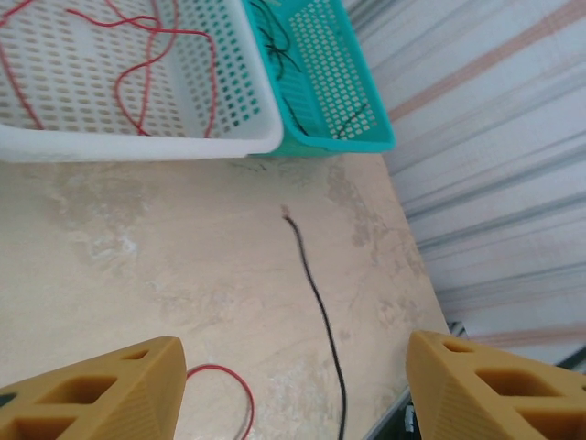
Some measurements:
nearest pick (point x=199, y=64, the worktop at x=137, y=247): the worktop at x=137, y=247
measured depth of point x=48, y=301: 269 mm
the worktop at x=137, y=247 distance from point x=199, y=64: 219 mm
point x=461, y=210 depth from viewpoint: 737 mm
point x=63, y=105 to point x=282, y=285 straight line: 295 mm
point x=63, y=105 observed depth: 317 mm
